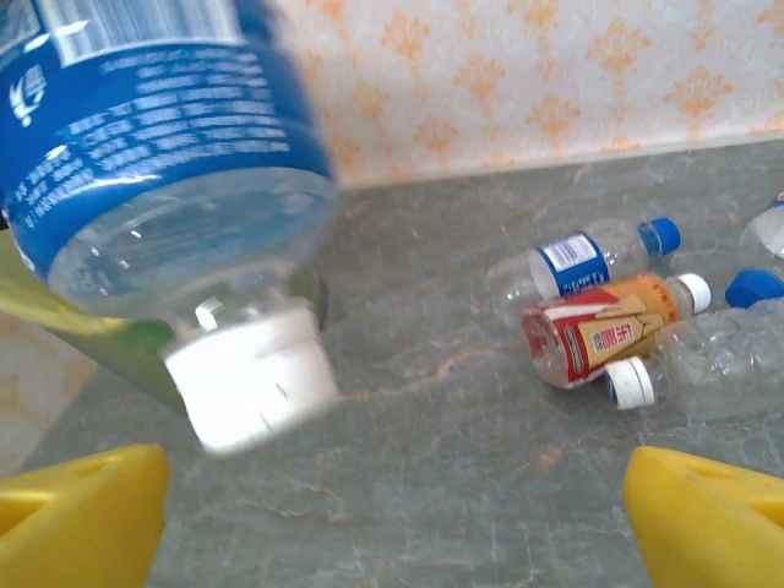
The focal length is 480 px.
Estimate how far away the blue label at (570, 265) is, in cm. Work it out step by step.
Real span ~ 4.0 cm
Opposite edges: (552, 272), (602, 253)
Span in the image = sqrt((602 - 552)**2 + (272 - 253)**2) = 53 px
Distance = focal length * real span / span in the image = 480 * 4.0 / 53 = 36.2 cm
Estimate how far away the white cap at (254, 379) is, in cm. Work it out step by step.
Real span ~ 2.8 cm
Opposite edges: (187, 408), (322, 350)
Span in the image = sqrt((322 - 187)**2 + (408 - 350)**2) = 147 px
Distance = focal length * real span / span in the image = 480 * 2.8 / 147 = 9.1 cm
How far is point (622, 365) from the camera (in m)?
0.303
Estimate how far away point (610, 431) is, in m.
0.324
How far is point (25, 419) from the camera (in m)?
0.582
